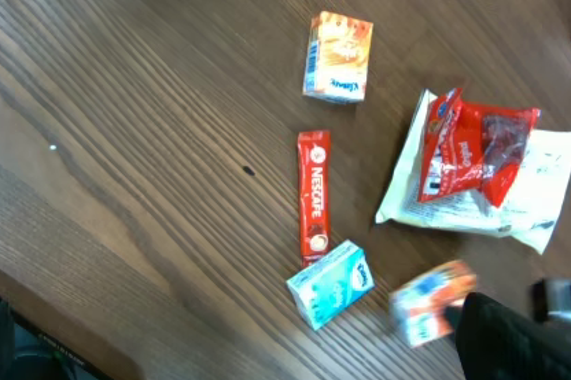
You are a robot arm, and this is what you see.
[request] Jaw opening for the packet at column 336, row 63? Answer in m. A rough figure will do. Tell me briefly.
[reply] The packet at column 336, row 63: about 0.05 meters.
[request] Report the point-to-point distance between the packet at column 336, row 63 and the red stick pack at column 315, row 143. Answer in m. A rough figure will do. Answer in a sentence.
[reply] That's roughly 0.07 meters.
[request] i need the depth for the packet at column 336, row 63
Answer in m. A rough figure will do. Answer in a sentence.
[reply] It's 0.40 meters away.
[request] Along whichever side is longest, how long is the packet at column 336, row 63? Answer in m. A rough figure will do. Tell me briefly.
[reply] Roughly 0.08 meters at its longest.
